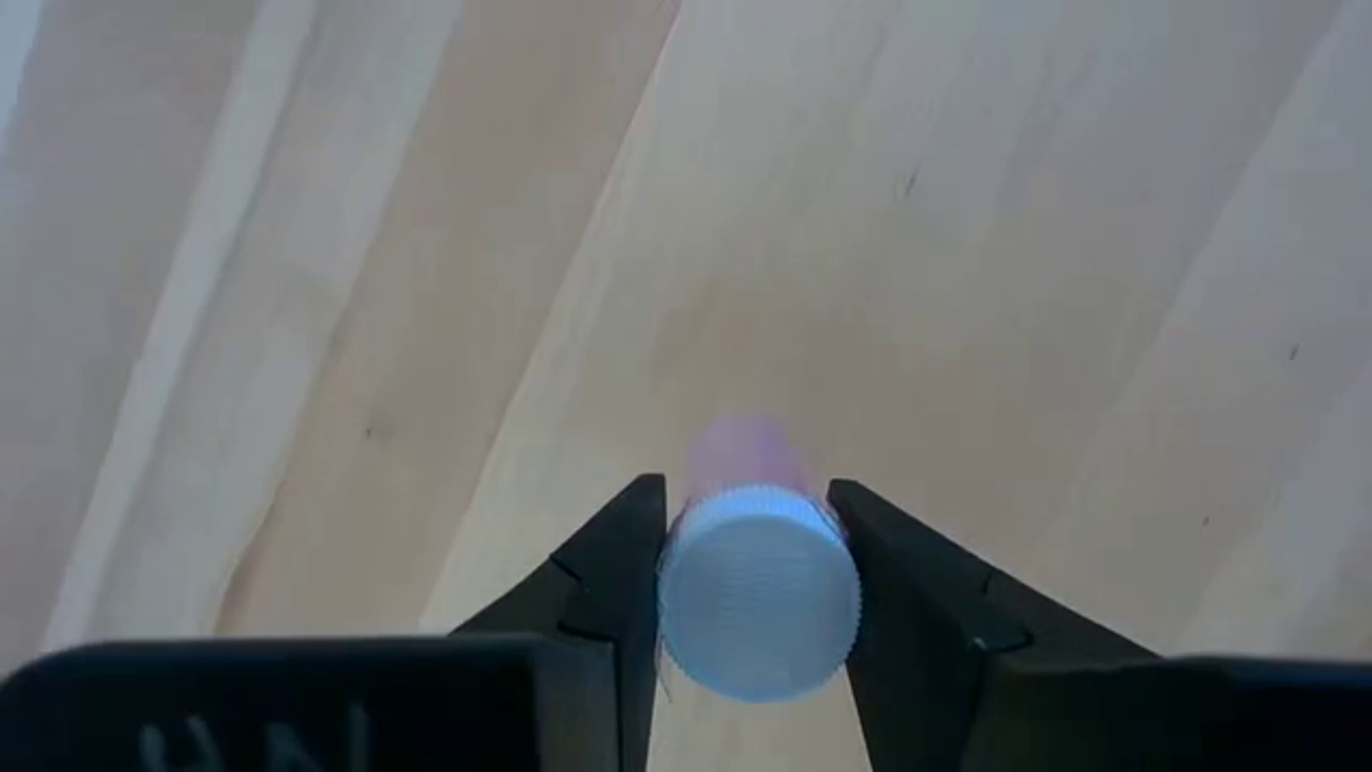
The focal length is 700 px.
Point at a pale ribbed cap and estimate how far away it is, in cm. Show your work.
Pixel: (759, 590)
Edges: (758, 485), (758, 700)
Apparent size = 700 − 485 = 215 px
Actual size ≈ 2.6 cm
Distance = focal length × actual size / apparent size = 700 × 2.6 / 215 = 8.5 cm
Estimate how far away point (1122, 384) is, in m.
0.175
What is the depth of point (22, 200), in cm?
17.3
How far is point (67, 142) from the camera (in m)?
0.171
